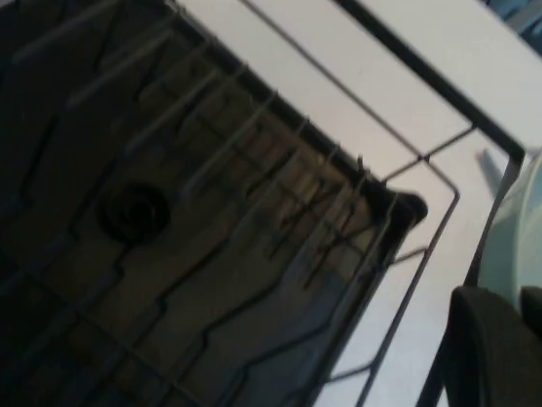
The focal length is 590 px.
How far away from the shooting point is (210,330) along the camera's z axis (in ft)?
1.089

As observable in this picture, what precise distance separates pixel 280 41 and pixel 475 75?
0.693 feet

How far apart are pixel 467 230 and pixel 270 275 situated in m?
0.188

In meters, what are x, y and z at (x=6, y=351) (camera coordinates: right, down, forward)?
(-0.126, 0.070, 0.284)

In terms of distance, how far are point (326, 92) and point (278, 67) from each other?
0.043m

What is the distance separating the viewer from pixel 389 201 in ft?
1.411

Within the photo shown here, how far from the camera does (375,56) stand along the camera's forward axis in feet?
1.703

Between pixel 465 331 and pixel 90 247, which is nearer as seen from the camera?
pixel 465 331

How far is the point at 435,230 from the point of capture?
454 millimetres

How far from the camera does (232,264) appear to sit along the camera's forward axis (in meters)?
0.358

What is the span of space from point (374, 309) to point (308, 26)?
9.77 inches

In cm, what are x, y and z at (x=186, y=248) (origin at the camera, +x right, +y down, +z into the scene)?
(-5.0, 2.7, 34.9)

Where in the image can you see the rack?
[162,209]

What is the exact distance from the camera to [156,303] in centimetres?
32.6

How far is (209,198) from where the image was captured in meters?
0.373

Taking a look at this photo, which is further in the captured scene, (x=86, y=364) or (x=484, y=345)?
(x=86, y=364)

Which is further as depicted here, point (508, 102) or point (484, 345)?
point (508, 102)

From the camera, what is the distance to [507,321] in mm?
97
